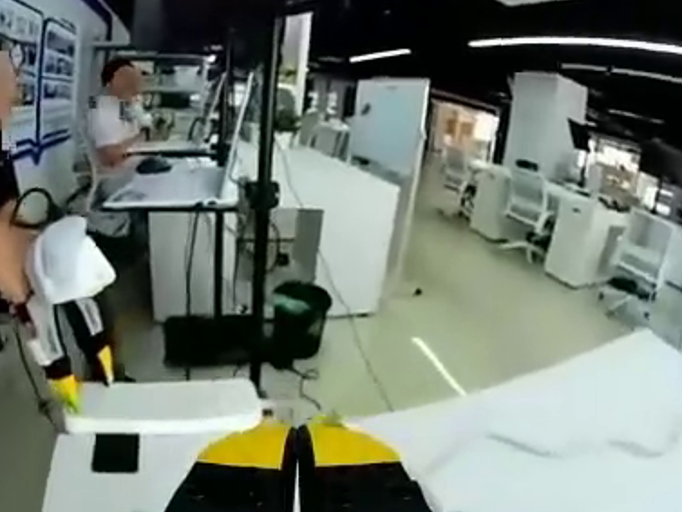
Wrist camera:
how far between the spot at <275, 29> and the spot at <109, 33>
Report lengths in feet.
Approx. 16.5 feet.
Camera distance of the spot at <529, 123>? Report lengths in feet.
Approx. 16.1 feet.
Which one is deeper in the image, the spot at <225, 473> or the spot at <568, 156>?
The spot at <568, 156>.
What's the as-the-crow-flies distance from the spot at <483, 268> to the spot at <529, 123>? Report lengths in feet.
Approx. 10.1 feet.
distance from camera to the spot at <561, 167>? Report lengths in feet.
Approx. 15.8 feet.
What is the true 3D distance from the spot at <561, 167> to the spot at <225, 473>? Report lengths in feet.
Approx. 19.5 feet.
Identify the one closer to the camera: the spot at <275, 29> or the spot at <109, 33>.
The spot at <275, 29>.
